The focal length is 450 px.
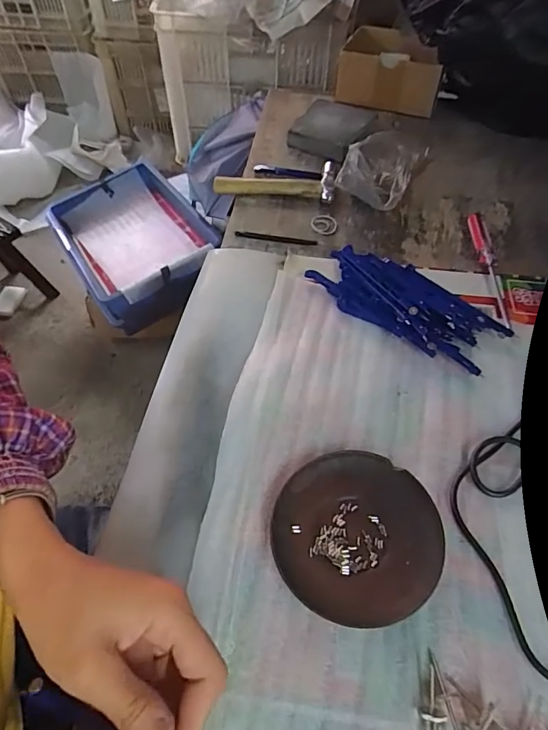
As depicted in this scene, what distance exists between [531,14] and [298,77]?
0.672 meters

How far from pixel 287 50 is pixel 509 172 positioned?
70.0 centimetres

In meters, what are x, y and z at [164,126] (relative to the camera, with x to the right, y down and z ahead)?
(-0.423, -0.924, 1.728)

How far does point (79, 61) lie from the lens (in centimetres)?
159.2

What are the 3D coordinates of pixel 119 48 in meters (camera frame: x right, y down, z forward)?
(-0.531, -1.088, 1.532)

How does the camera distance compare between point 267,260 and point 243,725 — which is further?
point 267,260

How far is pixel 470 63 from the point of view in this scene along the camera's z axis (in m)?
0.618

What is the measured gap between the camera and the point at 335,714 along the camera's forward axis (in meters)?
0.264

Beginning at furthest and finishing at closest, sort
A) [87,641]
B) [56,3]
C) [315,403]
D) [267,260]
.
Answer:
[56,3] → [267,260] → [315,403] → [87,641]

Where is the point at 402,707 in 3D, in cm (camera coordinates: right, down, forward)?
(7.7, 20.4, 26.6)

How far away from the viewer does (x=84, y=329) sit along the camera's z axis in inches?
47.93

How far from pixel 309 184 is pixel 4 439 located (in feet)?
1.460

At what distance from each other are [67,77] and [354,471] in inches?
74.83

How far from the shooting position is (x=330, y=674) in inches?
10.83

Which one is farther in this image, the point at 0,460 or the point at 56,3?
the point at 56,3

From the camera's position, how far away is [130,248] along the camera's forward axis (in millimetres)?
1064

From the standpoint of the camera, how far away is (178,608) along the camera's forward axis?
0.746 feet

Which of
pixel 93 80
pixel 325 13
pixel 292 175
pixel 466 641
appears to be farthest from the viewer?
pixel 93 80

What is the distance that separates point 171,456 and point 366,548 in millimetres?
163

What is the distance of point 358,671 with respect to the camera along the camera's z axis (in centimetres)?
27.6

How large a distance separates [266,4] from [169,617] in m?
1.127

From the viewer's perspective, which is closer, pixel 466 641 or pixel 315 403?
pixel 466 641

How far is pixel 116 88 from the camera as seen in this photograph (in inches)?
64.54
